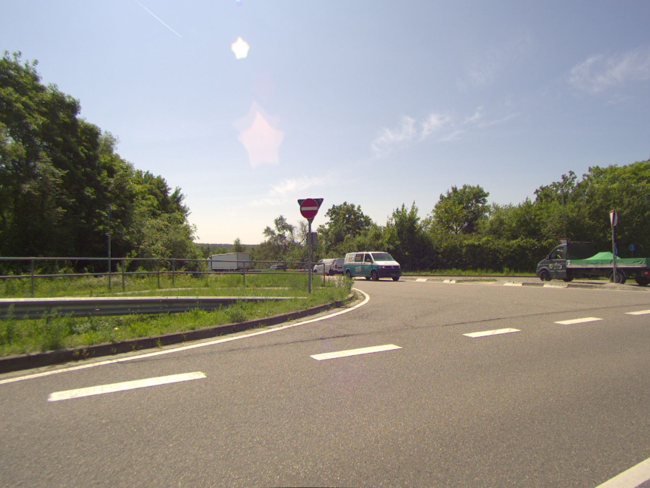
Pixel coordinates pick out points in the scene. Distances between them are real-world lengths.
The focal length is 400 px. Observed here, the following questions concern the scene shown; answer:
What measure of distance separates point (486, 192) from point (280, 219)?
3705cm

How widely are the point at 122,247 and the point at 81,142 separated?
725 cm

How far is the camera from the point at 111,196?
2730cm

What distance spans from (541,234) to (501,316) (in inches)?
1401

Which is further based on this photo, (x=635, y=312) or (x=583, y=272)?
(x=583, y=272)

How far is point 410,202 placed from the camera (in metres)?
44.8

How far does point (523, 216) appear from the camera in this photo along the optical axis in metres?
40.9

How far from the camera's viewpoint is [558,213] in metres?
38.3

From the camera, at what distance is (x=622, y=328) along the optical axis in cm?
769

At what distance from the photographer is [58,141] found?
2228cm

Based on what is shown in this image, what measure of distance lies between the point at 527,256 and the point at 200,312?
38.3 metres

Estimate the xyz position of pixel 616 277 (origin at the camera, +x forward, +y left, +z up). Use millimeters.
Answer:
(21417, -15221, -1678)

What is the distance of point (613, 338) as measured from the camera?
22.3 ft

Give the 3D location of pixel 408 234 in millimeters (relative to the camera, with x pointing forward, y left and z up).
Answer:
(45557, -9460, 1071)

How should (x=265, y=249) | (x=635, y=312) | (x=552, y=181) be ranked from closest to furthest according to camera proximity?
(x=635, y=312) < (x=552, y=181) < (x=265, y=249)

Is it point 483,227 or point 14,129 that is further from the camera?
point 483,227

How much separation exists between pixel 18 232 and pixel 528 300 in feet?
75.1

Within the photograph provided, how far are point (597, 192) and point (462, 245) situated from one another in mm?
14031

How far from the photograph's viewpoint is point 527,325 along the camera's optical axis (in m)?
7.72

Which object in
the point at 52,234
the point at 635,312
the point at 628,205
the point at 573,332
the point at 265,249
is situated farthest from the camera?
the point at 265,249

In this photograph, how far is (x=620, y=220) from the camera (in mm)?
38780

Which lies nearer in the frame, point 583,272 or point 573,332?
point 573,332

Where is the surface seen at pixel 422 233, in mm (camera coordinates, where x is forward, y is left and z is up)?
(43209, -10359, 1115)
